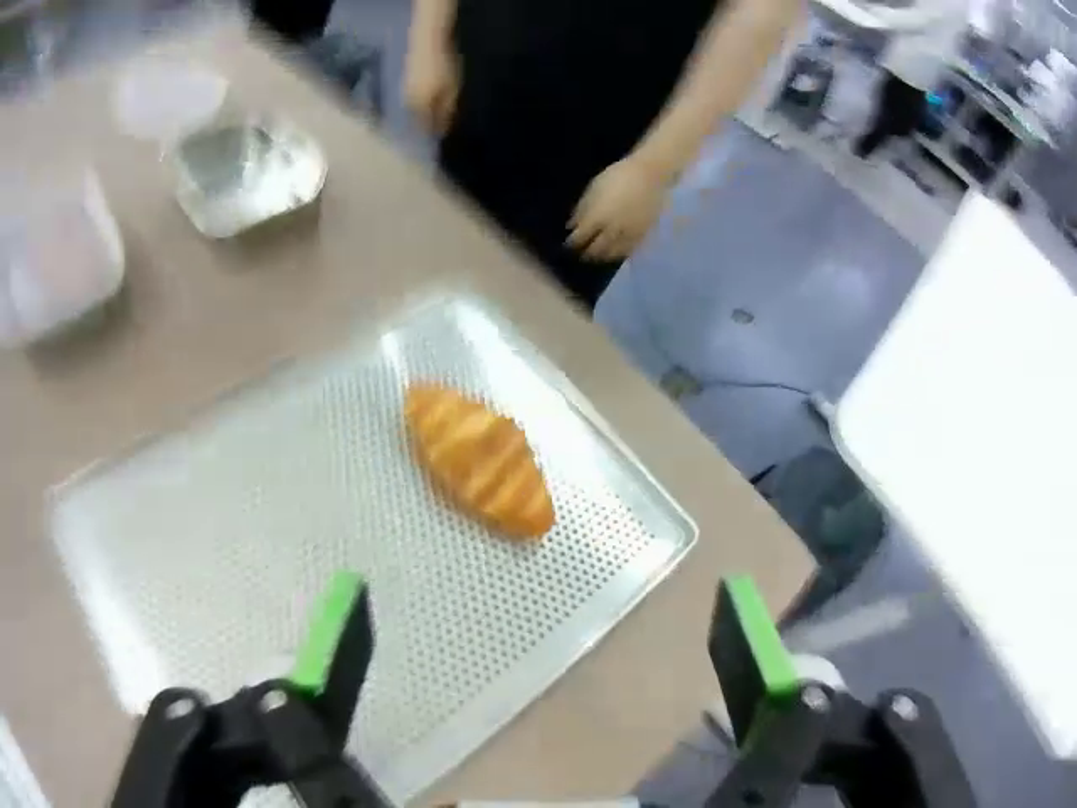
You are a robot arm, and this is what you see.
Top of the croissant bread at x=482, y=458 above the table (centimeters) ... 5
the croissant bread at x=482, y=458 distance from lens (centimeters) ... 41
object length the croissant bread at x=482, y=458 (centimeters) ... 12
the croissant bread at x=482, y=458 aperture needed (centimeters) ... 7
